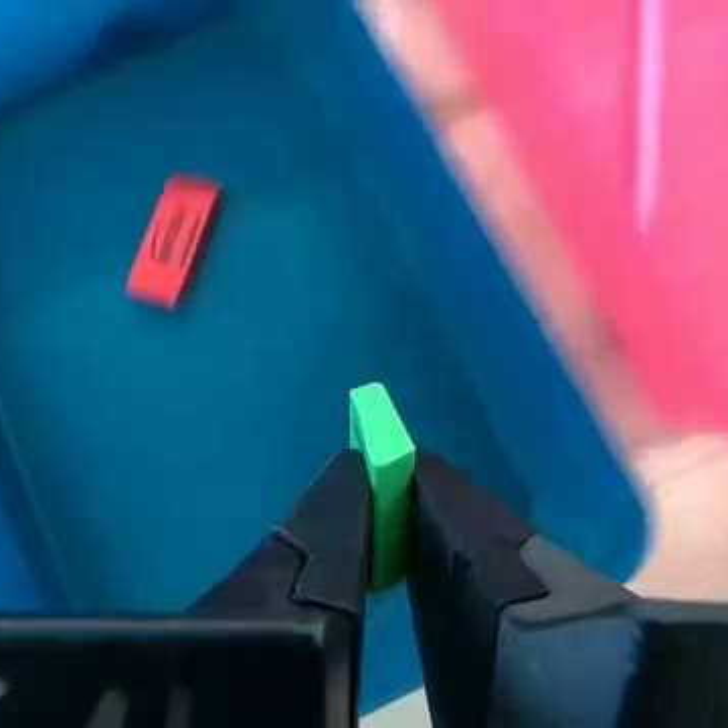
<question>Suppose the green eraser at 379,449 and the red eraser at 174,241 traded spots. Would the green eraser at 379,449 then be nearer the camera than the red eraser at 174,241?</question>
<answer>no</answer>
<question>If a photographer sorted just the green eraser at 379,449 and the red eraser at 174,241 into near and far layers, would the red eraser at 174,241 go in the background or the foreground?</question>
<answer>the background</answer>
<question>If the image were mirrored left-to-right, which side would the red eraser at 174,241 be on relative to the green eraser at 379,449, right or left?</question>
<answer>right</answer>
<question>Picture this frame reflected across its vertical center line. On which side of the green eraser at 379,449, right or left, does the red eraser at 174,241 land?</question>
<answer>right</answer>
